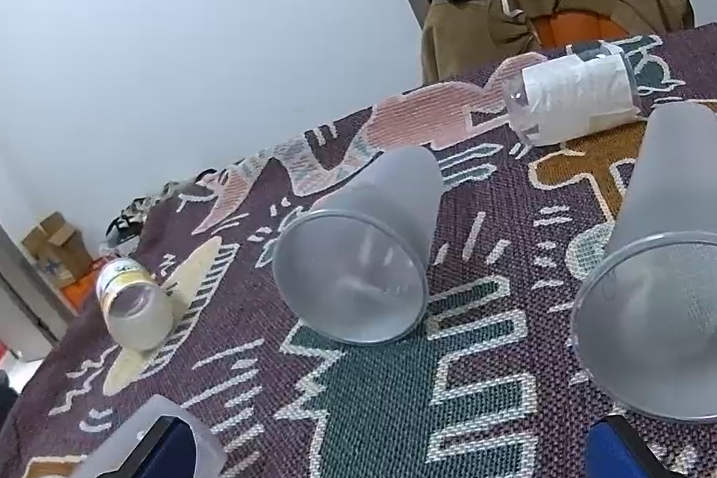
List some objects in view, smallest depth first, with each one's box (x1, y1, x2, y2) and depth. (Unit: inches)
- translucent plastic cup: [272, 147, 443, 344], 10.3 in
- clear bottle with white label: [96, 258, 176, 352], 15.1 in
- cardboard box: [22, 213, 92, 288], 87.0 in

